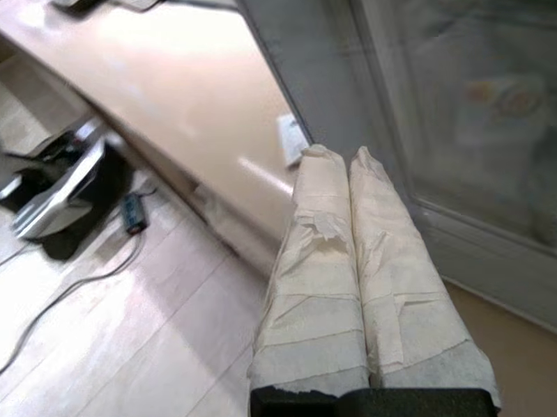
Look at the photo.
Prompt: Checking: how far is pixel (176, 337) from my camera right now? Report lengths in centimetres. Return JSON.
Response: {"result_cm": 158.8}

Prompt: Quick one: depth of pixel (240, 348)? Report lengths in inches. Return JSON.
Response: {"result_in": 57.3}

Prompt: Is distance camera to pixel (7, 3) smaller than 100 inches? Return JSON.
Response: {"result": true}

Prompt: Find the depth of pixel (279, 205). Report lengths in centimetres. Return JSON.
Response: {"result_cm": 53.4}

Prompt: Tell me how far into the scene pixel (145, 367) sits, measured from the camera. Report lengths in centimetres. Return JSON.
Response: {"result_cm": 158.1}

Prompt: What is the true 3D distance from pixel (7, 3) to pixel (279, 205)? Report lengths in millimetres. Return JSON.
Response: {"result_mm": 1580}

